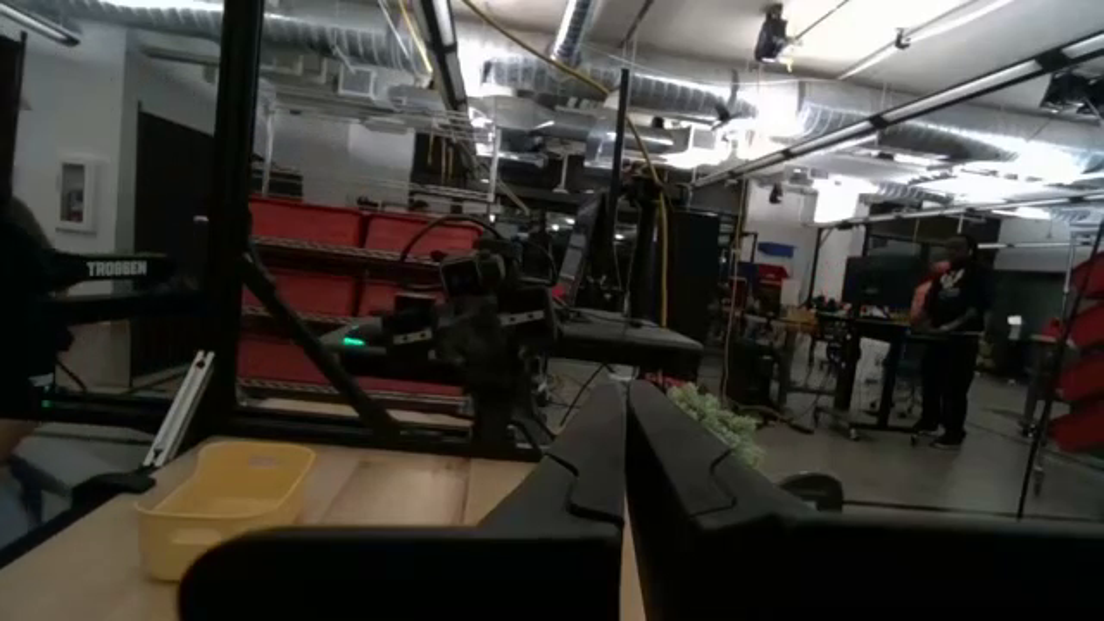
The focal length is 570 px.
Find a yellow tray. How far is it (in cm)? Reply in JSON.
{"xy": [238, 497], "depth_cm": 54.4}
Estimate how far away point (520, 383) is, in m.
0.756
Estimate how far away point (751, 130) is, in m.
4.797
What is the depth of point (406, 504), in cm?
59.6
